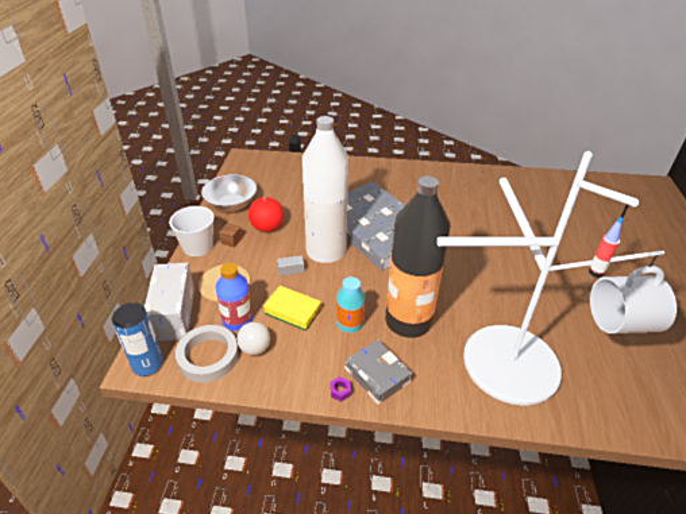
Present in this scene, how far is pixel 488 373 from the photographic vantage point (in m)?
0.871

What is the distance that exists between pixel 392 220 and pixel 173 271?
1.588ft

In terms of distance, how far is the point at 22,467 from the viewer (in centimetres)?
118.9

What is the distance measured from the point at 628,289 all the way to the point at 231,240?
2.453 ft

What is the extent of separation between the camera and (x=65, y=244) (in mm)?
1258

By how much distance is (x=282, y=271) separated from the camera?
1045 millimetres

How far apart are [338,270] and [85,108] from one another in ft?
2.649

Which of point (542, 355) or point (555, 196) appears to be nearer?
point (542, 355)

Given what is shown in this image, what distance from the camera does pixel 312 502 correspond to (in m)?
1.614

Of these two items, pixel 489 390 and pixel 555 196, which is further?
pixel 555 196

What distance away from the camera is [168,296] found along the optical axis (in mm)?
905

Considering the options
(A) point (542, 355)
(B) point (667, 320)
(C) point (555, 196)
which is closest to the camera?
(B) point (667, 320)

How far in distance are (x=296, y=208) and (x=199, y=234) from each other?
27.1 centimetres

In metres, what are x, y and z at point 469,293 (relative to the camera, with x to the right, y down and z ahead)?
(0.250, 0.071, 1.026)

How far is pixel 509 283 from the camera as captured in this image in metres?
1.048

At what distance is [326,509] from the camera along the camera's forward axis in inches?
63.03

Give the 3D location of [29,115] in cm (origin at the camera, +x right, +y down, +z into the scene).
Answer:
(-69.1, -31.3, 107.6)

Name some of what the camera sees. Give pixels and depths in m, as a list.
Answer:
- marker [605,251]: 0.597 m
- box [378,371]: 0.851 m
- mug [639,298]: 0.783 m
- ball [253,339]: 0.867 m
